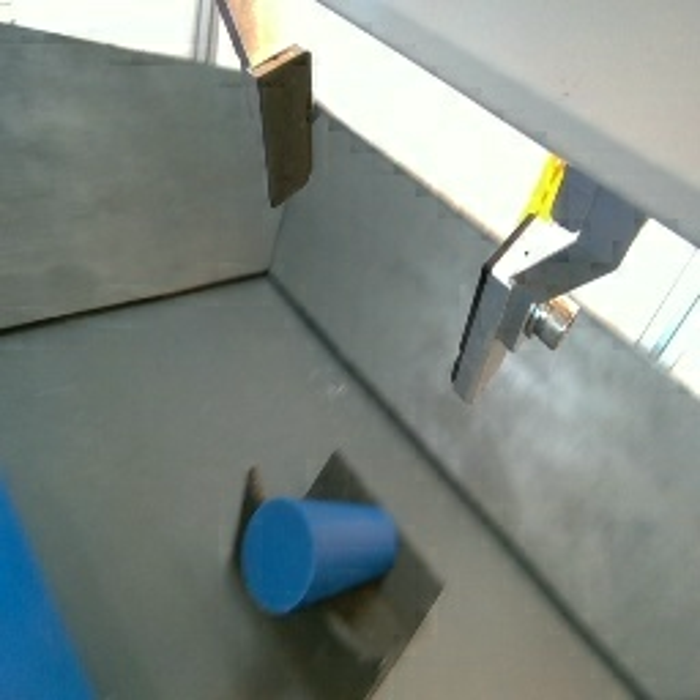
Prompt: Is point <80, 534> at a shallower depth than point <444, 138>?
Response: Yes.

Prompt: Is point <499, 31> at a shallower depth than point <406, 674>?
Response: Yes.

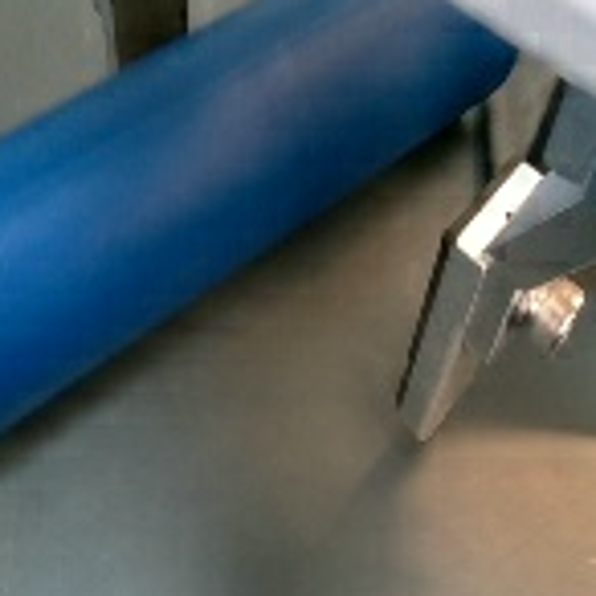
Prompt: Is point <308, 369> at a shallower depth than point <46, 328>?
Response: No.

